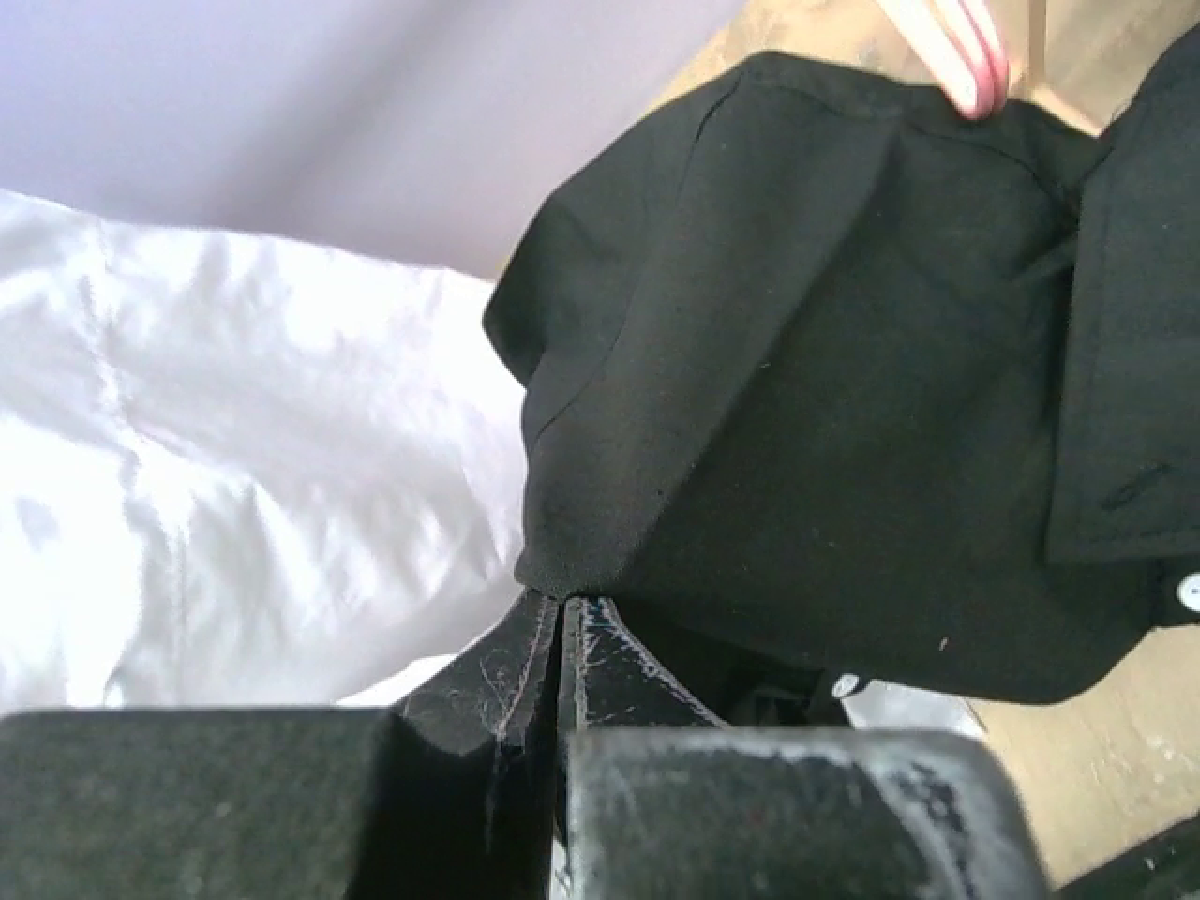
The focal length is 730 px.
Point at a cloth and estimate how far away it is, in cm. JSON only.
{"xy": [852, 347], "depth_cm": 17.8}
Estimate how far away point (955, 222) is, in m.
0.20
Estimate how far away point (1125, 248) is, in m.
0.19
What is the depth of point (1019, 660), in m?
0.20
